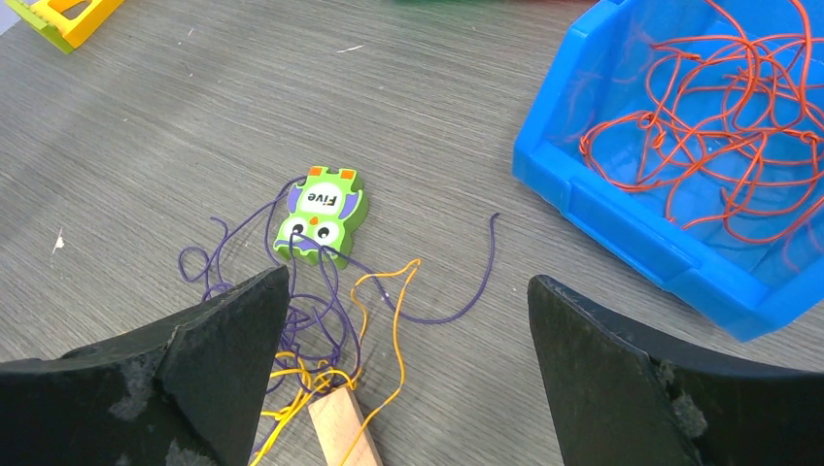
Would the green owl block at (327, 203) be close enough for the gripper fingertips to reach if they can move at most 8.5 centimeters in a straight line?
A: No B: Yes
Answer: A: No
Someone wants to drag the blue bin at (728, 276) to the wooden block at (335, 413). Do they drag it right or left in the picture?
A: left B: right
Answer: A: left
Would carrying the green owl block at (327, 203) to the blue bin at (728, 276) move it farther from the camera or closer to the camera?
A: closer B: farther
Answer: A: closer
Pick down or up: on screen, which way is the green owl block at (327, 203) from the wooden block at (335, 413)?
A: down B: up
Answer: B: up
